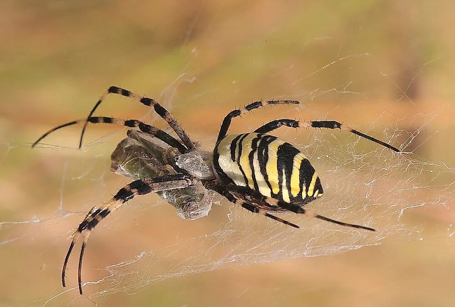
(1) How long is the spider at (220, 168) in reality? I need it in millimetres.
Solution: 41 millimetres
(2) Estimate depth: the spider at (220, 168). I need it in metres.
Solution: 0.070 metres
